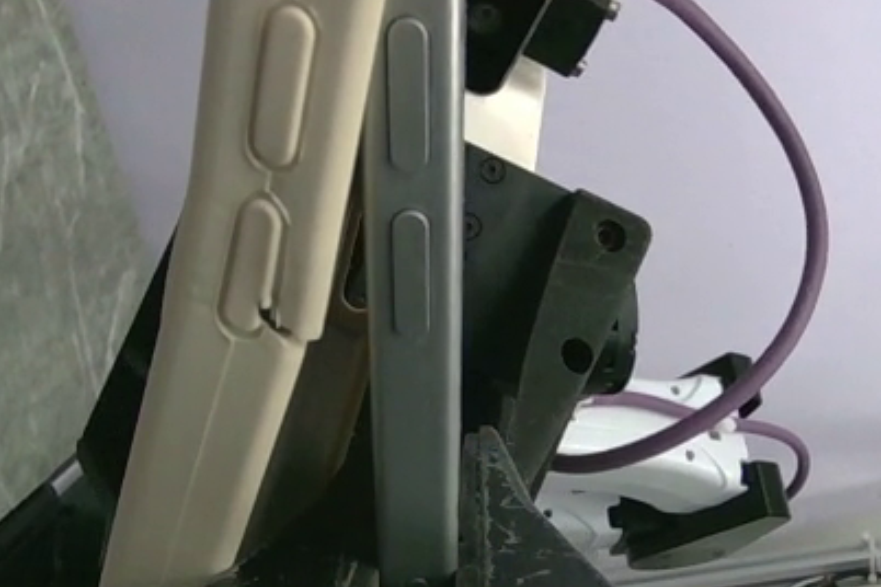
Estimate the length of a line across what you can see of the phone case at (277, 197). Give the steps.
True span ≈ 1.3 cm
Opposite edges: (189, 183), (345, 209)
Apparent span = √((345 - 189)² + (209 - 183)²) = 158 px
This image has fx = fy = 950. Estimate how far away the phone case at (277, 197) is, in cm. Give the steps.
Depth = focal length × true span / apparent span = 950 × 1.3 / 158 = 7.8 cm
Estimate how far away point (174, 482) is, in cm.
8.7
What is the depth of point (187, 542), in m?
0.089
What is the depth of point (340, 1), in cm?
7.5
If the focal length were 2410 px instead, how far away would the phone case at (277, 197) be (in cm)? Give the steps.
Depth = focal length × true span / apparent span = 2410 × 1.3 / 158 = 19.8 cm
